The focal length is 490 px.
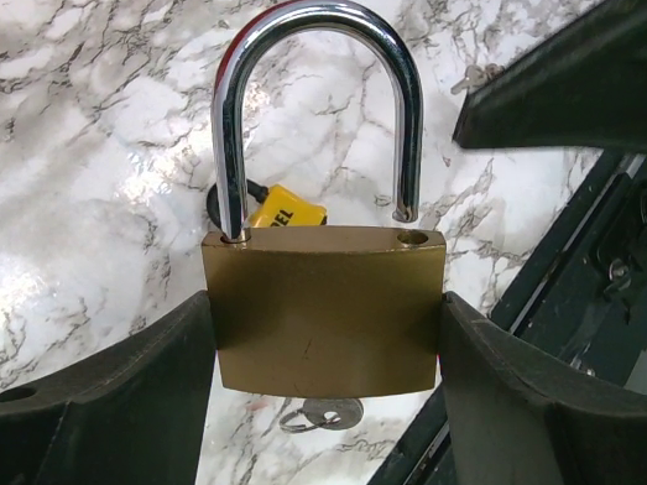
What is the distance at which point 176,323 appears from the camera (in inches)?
4.60

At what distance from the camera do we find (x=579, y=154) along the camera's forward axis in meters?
0.433

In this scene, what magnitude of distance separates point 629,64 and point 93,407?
115 millimetres

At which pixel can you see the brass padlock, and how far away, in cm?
(323, 309), 13.4 cm

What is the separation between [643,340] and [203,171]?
42.4 centimetres

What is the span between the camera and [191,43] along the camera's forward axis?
0.956 feet

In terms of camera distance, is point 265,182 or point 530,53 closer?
point 530,53

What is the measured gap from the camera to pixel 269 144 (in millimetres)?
305

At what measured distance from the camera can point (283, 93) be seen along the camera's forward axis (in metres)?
0.313

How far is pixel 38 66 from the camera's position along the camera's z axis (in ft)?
0.839

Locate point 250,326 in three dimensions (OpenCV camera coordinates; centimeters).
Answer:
(-2.1, 2.4, 13.9)

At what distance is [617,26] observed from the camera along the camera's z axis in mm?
88

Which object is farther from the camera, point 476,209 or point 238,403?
point 476,209

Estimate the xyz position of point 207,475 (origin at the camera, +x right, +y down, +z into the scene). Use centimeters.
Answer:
(-6.3, 12.8, 26.7)

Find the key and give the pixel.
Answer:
[323, 413]

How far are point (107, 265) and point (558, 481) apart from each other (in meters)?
0.245

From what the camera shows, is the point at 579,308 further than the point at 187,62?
Yes

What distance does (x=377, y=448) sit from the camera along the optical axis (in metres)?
0.312

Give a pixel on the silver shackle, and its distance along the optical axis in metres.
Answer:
[323,16], 0.111 metres

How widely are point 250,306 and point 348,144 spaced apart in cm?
21.3
